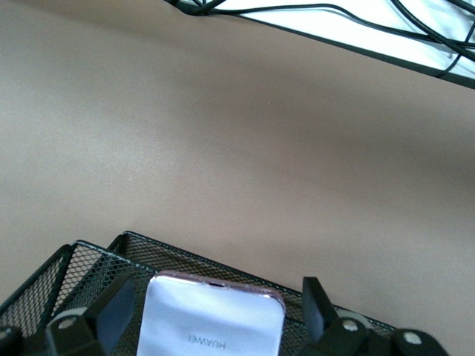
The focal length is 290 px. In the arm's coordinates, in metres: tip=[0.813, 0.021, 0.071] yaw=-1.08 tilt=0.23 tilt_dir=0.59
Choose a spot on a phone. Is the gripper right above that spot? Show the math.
Phone: at (197, 315)
Going straight down, the gripper lands at: (220, 283)
Offset right in the image ≈ -0.010 m
Offset up in the image ≈ -0.013 m
Image right, in the arm's axes = (cos(yaw), sin(yaw)) = (cos(-1.08), sin(-1.08)) = (0.471, -0.882)
Image up, in the arm's axes = (-sin(yaw), cos(yaw)) = (0.882, 0.471)
Move = offset right × image right + offset up × image up = -0.010 × (0.471, -0.882) + (-0.013) × (0.882, 0.471) = (-0.016, 0.003) m
New position = tip + move = (0.813, 0.021) + (-0.016, 0.003) = (0.797, 0.024) m
Distance to move = √((-0.016)² + 0.003²) = 0.016 m
Lined up (within 0.02 m)? 0.016 < 0.02, so yes
